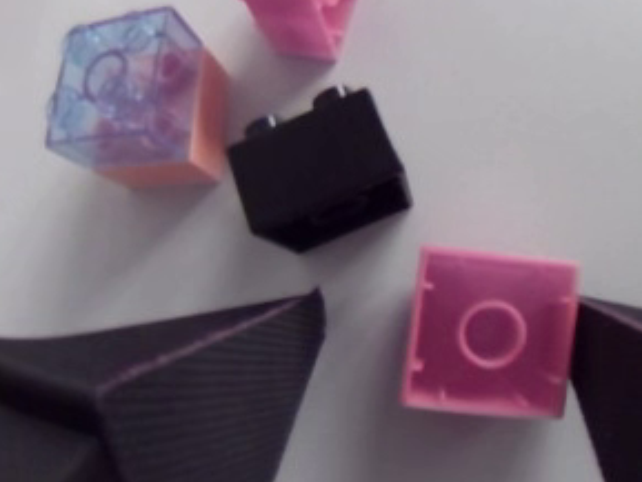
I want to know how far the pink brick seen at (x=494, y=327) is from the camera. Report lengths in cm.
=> 9.2
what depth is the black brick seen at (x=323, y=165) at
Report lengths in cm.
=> 9.4
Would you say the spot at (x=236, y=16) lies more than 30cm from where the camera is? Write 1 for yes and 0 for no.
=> 0
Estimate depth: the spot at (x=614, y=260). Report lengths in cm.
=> 10.7
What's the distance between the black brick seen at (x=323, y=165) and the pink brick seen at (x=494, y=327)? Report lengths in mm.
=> 45
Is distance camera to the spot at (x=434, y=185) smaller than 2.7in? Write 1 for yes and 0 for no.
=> 0
